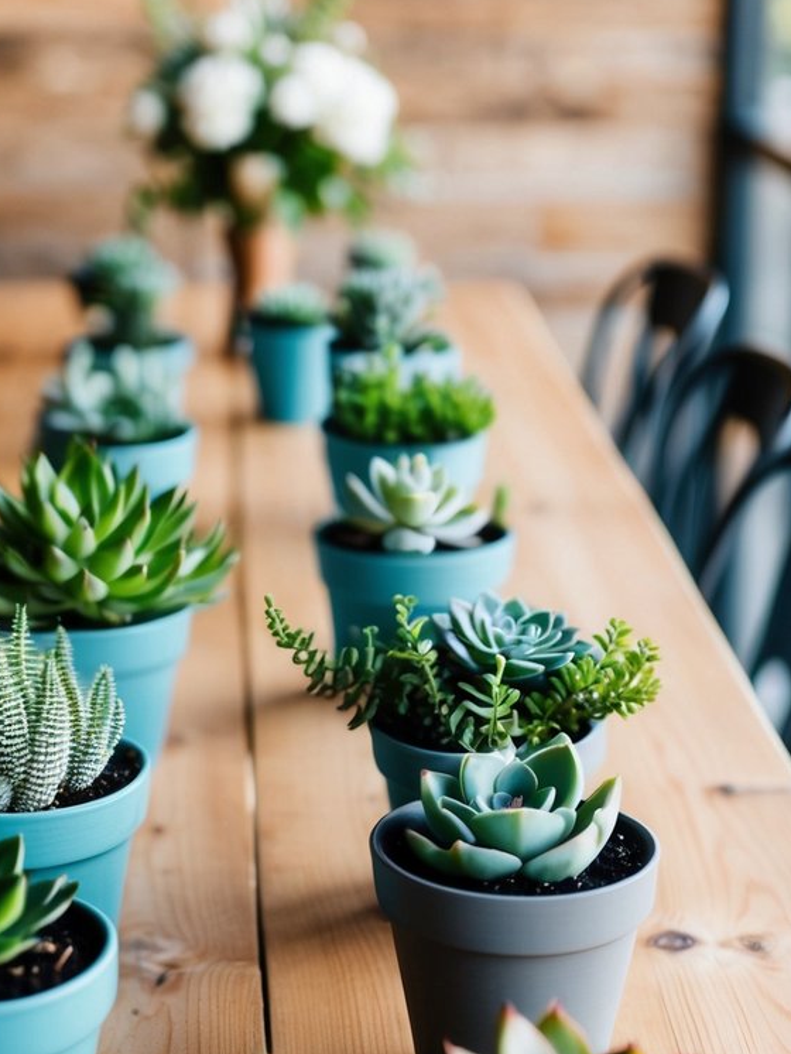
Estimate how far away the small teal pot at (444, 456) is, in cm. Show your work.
Edges: (326, 465), (483, 474)
Actual span ~ 15.0 cm
Apparent span = sqrt((483 - 326)**2 + (474 - 465)**2) = 157 px
Focal length ~ 1810 px
Distance from the camera = focal length * actual span / apparent span = 1810 * 15.0 / 157 = 172.9 cm
